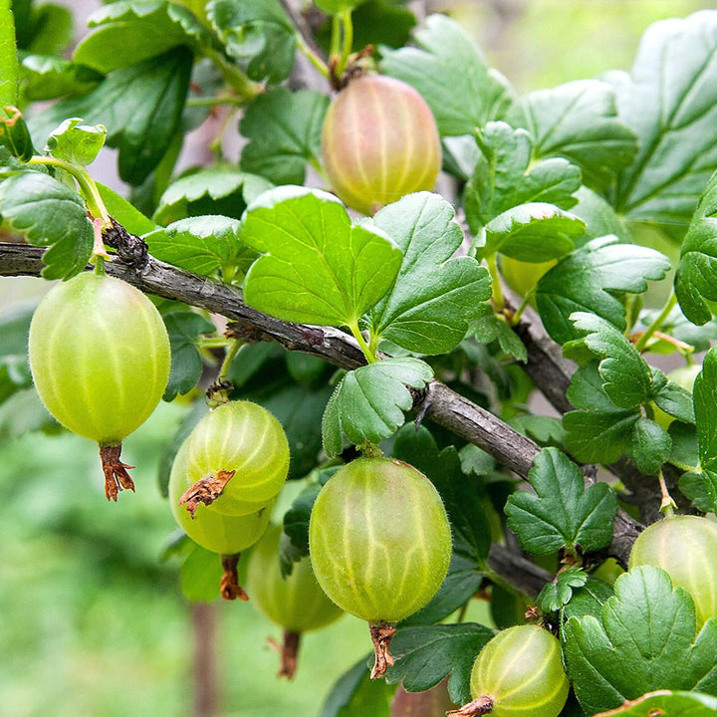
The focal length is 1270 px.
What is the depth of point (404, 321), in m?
0.155
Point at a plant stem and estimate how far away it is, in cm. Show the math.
Location: (82, 183)
Opposite edges: (35, 155), (111, 221)
Apparent size = √((111 − 35)² + (221 − 155)²) = 101 px
Real size ≈ 1.2 cm
Depth = focal length × real size / apparent size = 1270 × 1.2 / 101 = 15.1 cm
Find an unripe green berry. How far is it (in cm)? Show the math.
Location: (379, 142)
Opposite edges: (374, 212), (382, 76)
Apparent size = √((382 − 374)² + (212 − 76)²) = 136 px
Real size ≈ 2.1 cm
Depth = focal length × real size / apparent size = 1270 × 2.1 / 136 = 19.6 cm
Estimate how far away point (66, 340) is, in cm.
13.7
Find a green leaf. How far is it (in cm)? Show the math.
Location: (427, 278)
Opposite edges: (423, 192), (431, 352)
Apparent size = √((431 − 423)² + (352 − 192)²) = 160 px
Real size ≈ 1.9 cm
Depth = focal length × real size / apparent size = 1270 × 1.9 / 160 = 15.1 cm
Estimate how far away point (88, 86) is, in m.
0.220
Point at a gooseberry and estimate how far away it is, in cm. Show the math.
Location: (99, 363)
Opposite edges: (87, 272), (115, 499)
Apparent size = √((115 − 87)² + (499 − 272)²) = 229 px
Real size ≈ 2.5 cm
Depth = focal length × real size / apparent size = 1270 × 2.5 / 229 = 13.9 cm
